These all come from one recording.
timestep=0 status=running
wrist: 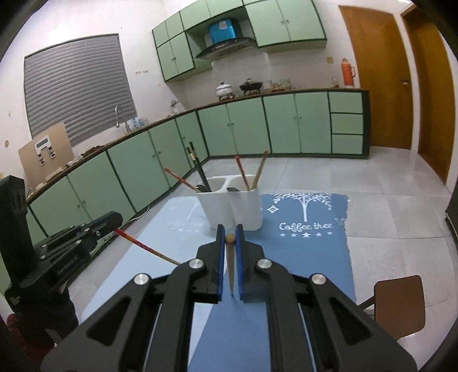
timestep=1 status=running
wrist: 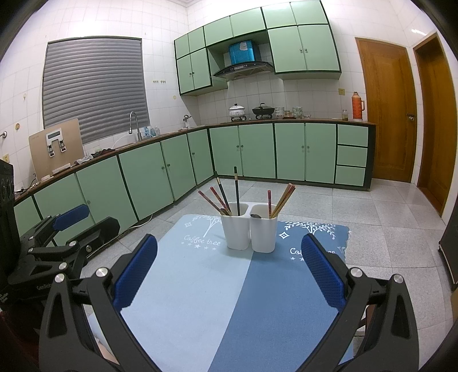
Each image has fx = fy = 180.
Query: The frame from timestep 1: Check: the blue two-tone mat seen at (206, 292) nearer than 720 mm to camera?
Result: Yes
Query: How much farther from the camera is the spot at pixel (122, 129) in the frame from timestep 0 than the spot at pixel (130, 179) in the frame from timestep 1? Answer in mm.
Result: 372 mm
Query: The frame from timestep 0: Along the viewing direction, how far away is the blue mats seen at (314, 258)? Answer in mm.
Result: Roughly 308 mm
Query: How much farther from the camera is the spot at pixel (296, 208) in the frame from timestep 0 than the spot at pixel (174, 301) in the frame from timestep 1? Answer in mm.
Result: 123 mm
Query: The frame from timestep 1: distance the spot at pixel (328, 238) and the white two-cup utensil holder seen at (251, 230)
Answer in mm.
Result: Roughly 248 mm
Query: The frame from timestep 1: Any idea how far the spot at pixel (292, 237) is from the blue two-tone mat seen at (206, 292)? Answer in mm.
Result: Roughly 299 mm
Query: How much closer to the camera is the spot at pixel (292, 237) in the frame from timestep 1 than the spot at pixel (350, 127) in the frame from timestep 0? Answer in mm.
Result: 939 mm
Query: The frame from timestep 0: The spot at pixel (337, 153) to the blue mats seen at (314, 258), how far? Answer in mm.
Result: Roughly 1779 mm
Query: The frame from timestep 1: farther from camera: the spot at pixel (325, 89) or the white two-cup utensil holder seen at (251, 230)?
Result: The spot at pixel (325, 89)
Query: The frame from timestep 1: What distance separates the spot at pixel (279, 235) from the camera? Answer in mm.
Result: Roughly 516 mm
